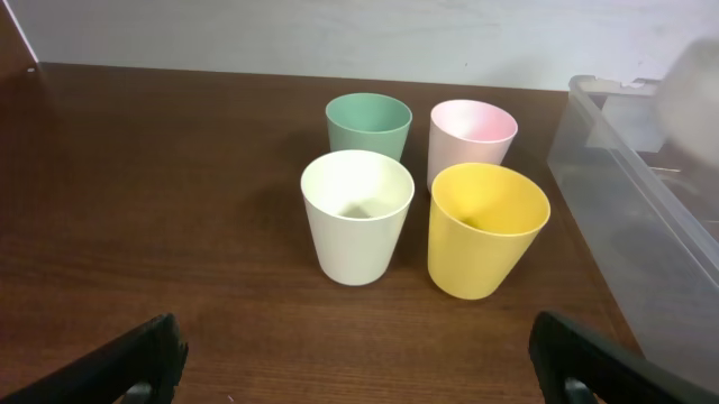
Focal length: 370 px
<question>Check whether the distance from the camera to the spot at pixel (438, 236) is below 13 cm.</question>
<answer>nope</answer>
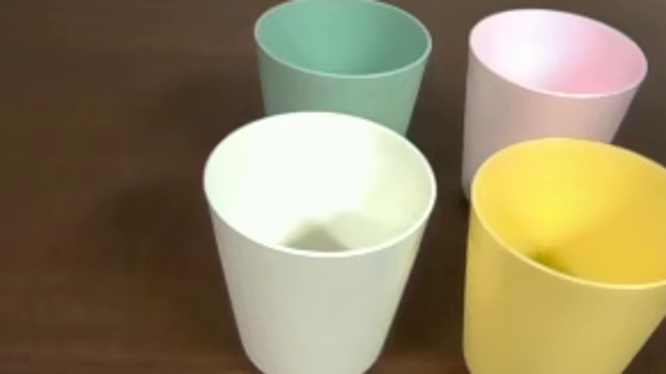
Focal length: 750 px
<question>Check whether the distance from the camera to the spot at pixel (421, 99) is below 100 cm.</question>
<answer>yep</answer>
